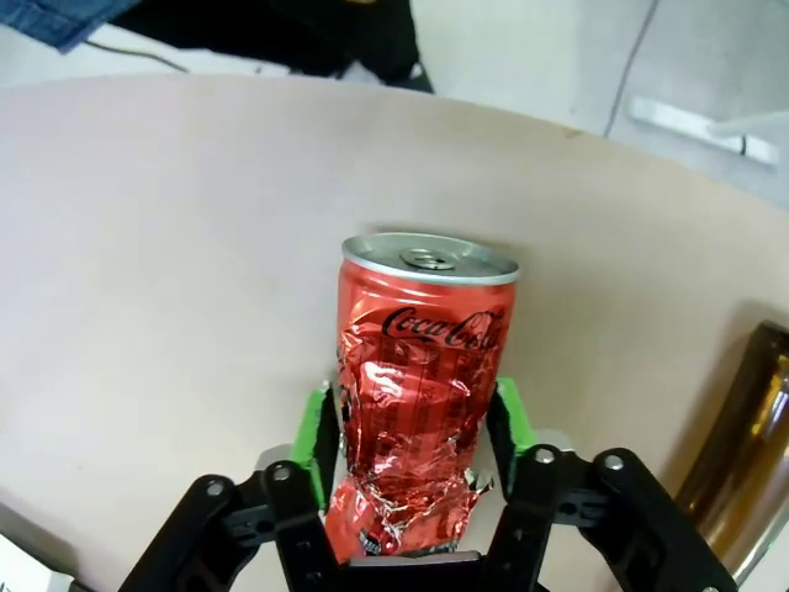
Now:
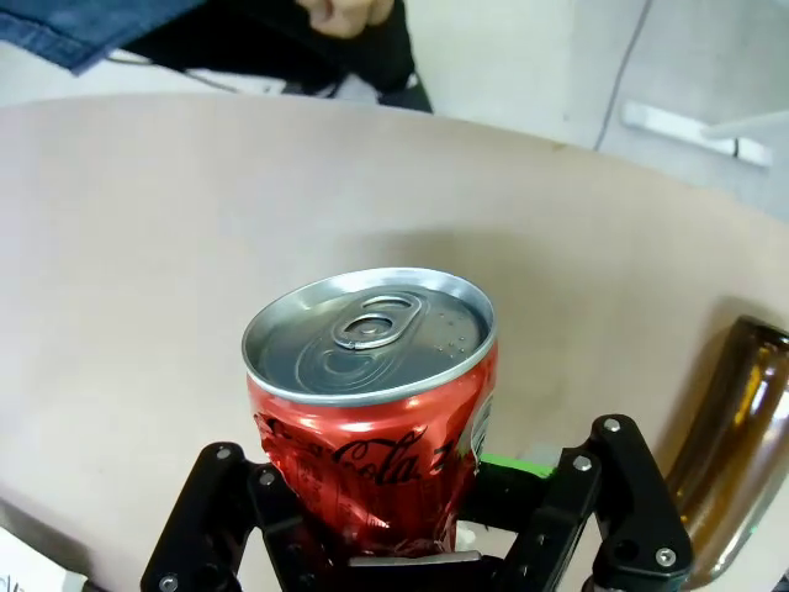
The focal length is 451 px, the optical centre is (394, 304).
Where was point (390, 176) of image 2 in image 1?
[395, 164]
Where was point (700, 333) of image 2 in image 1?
[720, 339]
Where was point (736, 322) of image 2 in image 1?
[757, 328]
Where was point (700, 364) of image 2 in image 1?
[719, 371]
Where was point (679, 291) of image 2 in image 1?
[700, 294]
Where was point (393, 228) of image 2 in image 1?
[398, 220]
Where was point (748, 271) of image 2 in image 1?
[770, 275]
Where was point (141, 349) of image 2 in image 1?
[127, 346]
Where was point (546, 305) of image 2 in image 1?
[561, 306]
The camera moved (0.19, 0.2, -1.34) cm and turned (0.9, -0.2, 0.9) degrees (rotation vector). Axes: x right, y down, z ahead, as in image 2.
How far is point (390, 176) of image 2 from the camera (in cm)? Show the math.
Same point in image 1: (395, 164)
Lens distortion: small
With the camera's turn undone = (395, 164) rotated by (-0.9, 0.2, -0.9) degrees = (394, 172)
Shift in x = 394 - 390 = 4 px, too small to triangulate
Depth ~ 16.1 cm
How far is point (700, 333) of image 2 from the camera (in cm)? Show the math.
Same point in image 1: (720, 339)
Lens distortion: too large to triangulate
Depth ~ 15.9 cm
